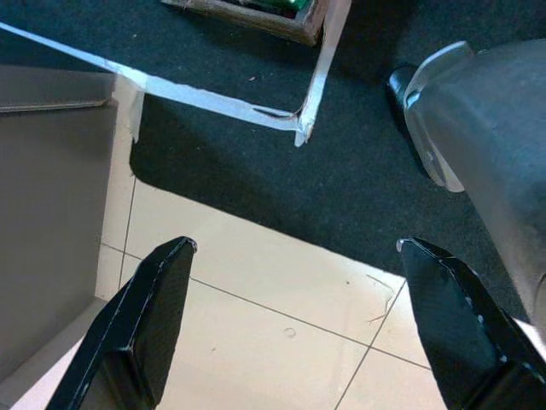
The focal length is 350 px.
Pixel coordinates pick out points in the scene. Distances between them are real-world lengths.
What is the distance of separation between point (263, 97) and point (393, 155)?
0.798 feet

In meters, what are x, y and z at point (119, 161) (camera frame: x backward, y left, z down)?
(-0.697, 0.312, -0.083)

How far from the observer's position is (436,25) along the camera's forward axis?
519 mm

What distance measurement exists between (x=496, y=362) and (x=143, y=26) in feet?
2.19

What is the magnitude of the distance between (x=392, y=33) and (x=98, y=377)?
0.59m

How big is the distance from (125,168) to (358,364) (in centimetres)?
64.0

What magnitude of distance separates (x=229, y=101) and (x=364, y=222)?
32.7 centimetres

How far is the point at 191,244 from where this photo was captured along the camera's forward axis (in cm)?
11.0

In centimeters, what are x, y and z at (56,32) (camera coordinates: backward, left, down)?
(-63.0, 39.7, -31.1)

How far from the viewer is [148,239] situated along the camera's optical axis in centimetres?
72.6

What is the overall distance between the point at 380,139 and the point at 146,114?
43.0cm

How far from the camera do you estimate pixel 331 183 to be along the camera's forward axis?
0.63 metres

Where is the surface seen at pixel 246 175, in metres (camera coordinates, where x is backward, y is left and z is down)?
(-0.649, 0.053, -0.052)

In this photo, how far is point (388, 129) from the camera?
1.893 ft

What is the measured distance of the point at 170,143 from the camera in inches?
26.01

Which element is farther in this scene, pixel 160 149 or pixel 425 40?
pixel 160 149

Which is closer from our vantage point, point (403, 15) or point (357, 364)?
point (403, 15)

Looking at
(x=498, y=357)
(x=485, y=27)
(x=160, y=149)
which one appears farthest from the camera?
(x=160, y=149)

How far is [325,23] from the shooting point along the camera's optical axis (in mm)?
546

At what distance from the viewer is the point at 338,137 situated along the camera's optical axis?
596mm

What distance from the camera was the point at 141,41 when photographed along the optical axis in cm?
60.8

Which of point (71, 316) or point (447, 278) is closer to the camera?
point (447, 278)

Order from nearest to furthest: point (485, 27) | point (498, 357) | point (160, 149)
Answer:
point (498, 357) < point (485, 27) < point (160, 149)
